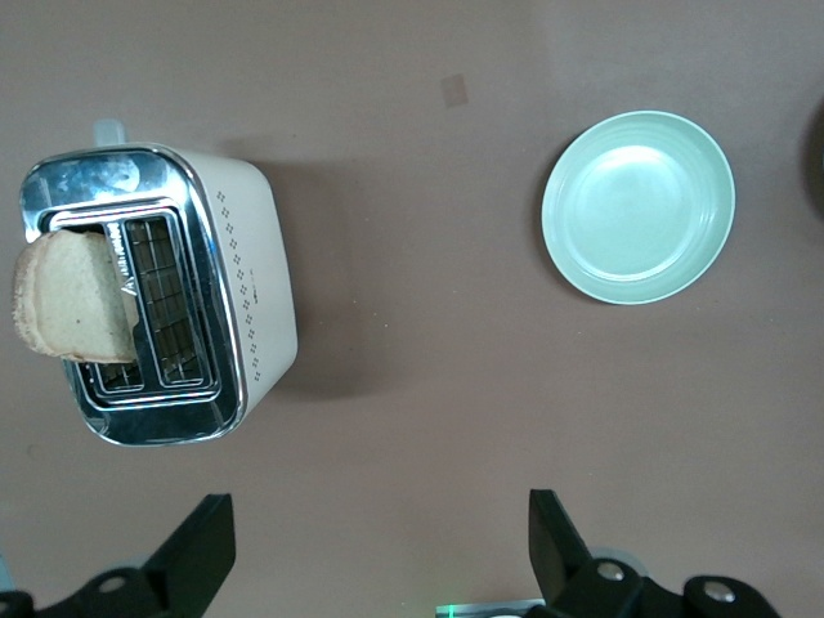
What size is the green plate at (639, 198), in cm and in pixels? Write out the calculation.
Real span ≈ 20.0 cm
Opposite edges: (638, 111), (638, 303)
Span in the image = 303 - 111 = 192 px
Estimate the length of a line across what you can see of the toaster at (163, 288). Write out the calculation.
Real span ≈ 24.5 cm
Opposite edges: (135, 143), (194, 440)
Span in the image = √((194 - 135)² + (440 - 143)²) = 303 px
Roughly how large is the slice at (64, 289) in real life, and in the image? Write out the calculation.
Real span ≈ 9.8 cm
Opposite edges: (52, 234), (80, 361)
Span in the image = √((80 - 52)² + (361 - 234)²) = 130 px
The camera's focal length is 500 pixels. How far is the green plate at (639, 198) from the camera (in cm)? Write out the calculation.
Depth = focal length × real span / span in the image = 500 × 20.0 / 192 = 52.1 cm
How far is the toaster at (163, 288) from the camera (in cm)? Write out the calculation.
Depth = focal length × real span / span in the image = 500 × 24.5 / 303 = 40.4 cm
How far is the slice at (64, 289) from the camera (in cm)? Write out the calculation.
Depth = focal length × real span / span in the image = 500 × 9.8 / 130 = 37.7 cm
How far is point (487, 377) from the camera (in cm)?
59.5
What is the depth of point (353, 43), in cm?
51.7
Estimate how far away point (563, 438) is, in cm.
60.8
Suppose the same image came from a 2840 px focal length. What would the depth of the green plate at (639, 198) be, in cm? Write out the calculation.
Depth = focal length × real span / span in the image = 2840 × 20.0 / 192 = 295.8 cm
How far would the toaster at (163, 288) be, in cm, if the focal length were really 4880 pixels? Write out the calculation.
Depth = focal length × real span / span in the image = 4880 × 24.5 / 303 = 394.6 cm
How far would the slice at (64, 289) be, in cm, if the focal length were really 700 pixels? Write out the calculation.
Depth = focal length × real span / span in the image = 700 × 9.8 / 130 = 52.8 cm
